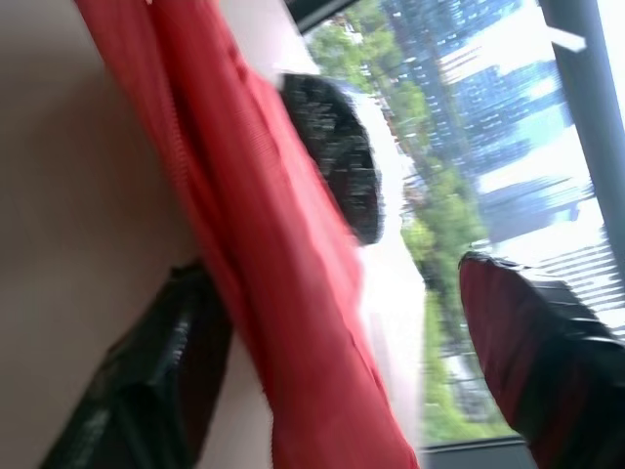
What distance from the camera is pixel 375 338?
351 mm

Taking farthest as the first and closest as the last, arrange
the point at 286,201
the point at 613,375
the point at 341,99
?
the point at 341,99, the point at 286,201, the point at 613,375

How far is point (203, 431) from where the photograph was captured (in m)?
0.070

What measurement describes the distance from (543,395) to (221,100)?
79 millimetres

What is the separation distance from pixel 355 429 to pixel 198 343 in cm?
3.9

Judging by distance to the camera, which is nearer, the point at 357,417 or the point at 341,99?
the point at 357,417

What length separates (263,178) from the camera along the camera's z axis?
0.242 feet

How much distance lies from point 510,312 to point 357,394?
0.035 m

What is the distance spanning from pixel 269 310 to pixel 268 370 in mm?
13

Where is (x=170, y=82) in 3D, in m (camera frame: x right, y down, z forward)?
(-0.026, -0.029, 0.073)

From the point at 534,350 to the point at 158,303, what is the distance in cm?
6.7

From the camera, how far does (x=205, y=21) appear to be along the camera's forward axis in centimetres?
7.5

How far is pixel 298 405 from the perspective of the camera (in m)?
0.077

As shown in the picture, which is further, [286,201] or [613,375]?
[286,201]

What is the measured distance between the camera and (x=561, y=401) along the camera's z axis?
0.206 feet

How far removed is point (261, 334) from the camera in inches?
2.97

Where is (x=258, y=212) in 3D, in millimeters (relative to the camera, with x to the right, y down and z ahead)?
(-9, -4, 72)

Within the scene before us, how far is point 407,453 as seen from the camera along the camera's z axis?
8.5cm

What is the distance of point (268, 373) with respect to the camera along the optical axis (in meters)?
0.077

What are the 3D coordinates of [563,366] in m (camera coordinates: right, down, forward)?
(0.042, 0.021, 0.062)

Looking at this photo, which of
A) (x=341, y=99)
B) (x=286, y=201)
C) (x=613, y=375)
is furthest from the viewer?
(x=341, y=99)

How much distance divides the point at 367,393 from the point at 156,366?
0.046 metres
